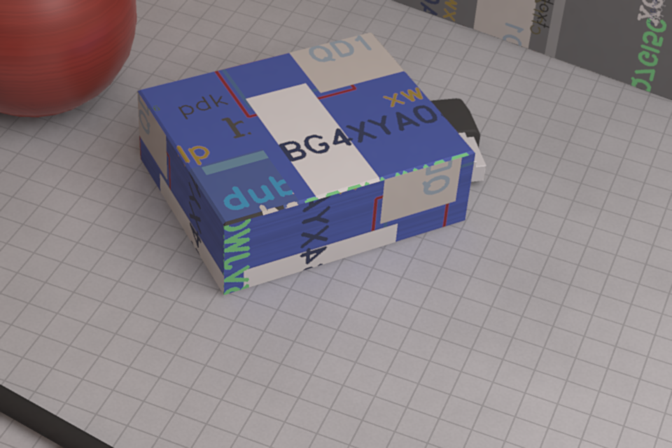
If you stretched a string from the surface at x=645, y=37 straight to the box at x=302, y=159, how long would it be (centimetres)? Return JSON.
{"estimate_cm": 14.4}

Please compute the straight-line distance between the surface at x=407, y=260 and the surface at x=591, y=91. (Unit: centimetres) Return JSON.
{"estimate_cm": 11.3}

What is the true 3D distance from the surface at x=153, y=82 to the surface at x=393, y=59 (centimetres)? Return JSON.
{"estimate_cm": 8.8}

